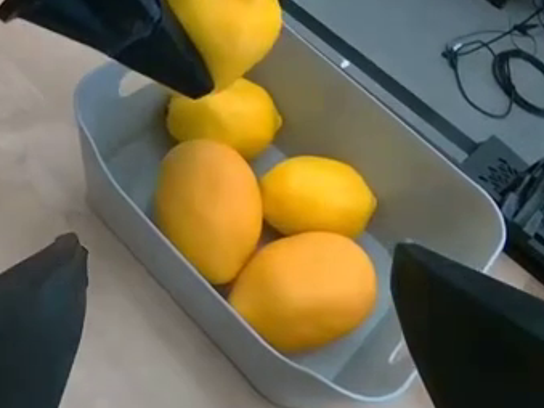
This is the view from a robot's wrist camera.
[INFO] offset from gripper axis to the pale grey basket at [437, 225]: right by 118 mm and down by 72 mm
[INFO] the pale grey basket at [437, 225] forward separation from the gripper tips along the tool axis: 158 mm
